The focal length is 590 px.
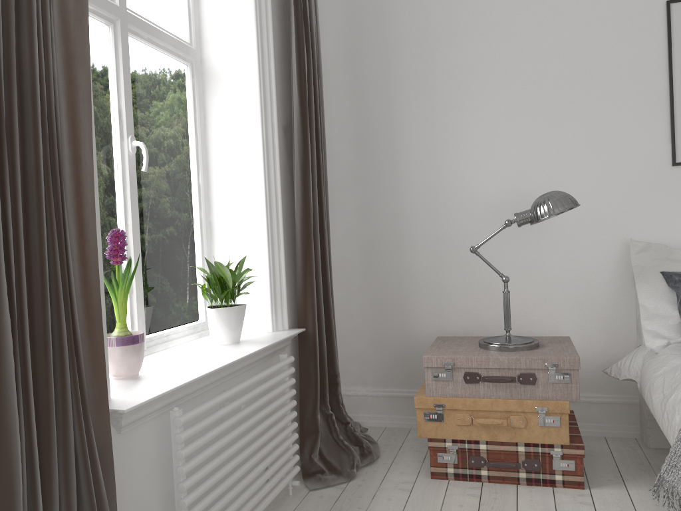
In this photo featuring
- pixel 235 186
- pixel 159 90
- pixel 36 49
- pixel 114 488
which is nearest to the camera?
pixel 36 49

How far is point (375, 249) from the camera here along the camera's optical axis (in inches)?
133

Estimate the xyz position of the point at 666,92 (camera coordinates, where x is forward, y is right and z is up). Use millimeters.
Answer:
(2924, 1614, 806)

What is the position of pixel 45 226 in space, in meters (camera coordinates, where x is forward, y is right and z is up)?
(1.28, -0.64, 0.06)

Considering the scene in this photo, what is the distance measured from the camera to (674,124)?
2911 mm

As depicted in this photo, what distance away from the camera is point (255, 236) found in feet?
8.82

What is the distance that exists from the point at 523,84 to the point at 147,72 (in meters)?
1.90

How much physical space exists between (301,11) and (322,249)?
3.71 feet

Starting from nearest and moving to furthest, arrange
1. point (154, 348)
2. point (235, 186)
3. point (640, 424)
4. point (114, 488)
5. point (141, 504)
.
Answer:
point (114, 488) → point (141, 504) → point (154, 348) → point (235, 186) → point (640, 424)

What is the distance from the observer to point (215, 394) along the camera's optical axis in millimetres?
2096

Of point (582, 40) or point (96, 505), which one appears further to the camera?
point (582, 40)

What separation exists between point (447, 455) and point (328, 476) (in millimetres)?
539

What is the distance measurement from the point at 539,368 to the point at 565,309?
2.47 feet

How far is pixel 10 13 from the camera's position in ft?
4.03

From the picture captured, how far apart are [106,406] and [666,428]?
1.82 m

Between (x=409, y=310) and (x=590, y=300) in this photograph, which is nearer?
(x=590, y=300)

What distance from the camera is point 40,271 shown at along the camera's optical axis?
127 centimetres

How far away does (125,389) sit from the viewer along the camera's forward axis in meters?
1.71

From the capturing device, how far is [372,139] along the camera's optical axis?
3.36 meters

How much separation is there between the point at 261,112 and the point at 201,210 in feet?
1.72

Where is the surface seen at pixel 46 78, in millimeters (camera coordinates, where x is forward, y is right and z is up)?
(1309, -653, 393)

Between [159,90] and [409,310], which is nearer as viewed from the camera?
[159,90]

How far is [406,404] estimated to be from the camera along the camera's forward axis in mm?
3353
